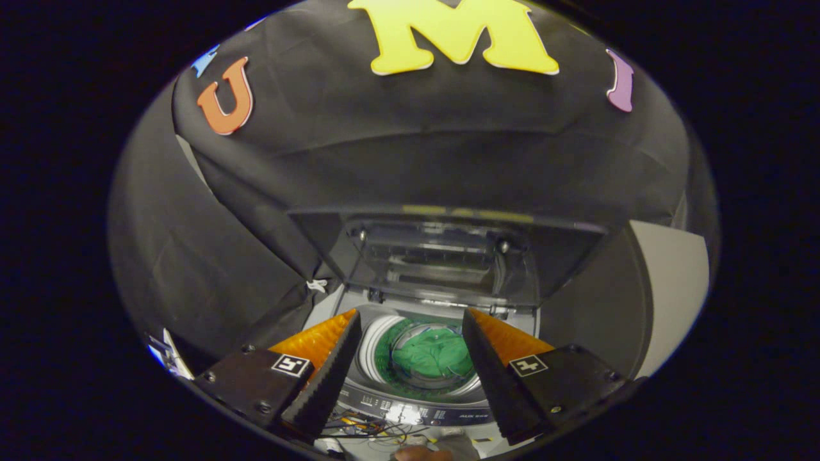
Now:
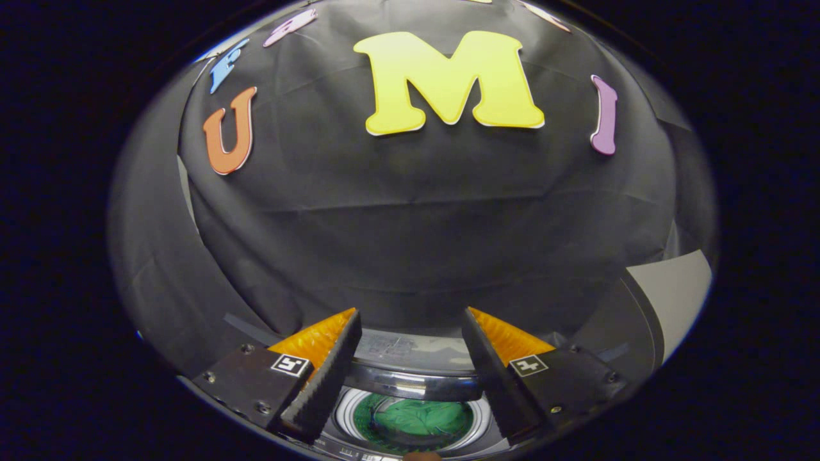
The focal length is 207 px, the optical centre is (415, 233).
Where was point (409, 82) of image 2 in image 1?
[412, 28]
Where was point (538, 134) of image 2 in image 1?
[552, 79]
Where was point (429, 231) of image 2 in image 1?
[442, 160]
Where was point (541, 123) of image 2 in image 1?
[555, 70]
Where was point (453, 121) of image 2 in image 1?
[463, 61]
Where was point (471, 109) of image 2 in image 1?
[482, 51]
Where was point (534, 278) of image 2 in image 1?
[544, 212]
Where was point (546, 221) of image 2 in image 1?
[558, 159]
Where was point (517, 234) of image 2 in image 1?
[528, 167]
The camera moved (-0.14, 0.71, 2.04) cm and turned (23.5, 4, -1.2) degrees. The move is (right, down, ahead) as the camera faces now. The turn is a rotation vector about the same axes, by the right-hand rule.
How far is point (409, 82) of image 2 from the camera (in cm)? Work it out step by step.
Match in image 1: (412, 28)
Lens distortion: too large to triangulate
Depth by eye ≈ 29.6 cm
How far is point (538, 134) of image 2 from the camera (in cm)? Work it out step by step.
Match in image 1: (552, 79)
Lens distortion: too large to triangulate
Depth by eye ≈ 33.4 cm
